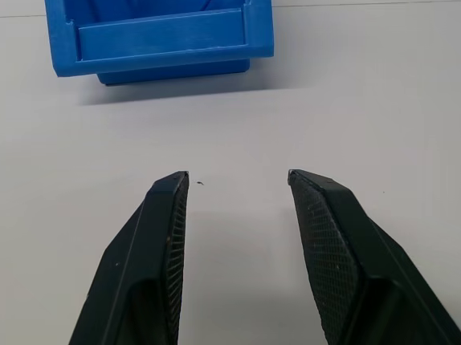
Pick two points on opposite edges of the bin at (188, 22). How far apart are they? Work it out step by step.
Actual span ≈ 12.1 cm
Opposite edges: (47, 22), (271, 22)
Apparent span = 271 − 47 = 224 px
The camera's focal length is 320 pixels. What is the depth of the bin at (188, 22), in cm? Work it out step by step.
Distance from the camera = focal length × actual span ÷ apparent span = 320 × 12.1 ÷ 224 = 17.3 cm
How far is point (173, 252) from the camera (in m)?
0.067
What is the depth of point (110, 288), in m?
0.058
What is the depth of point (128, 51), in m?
0.171
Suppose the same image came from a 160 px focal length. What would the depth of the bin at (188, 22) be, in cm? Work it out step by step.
Distance from the camera = focal length × actual span ÷ apparent span = 160 × 12.1 ÷ 224 = 8.6 cm
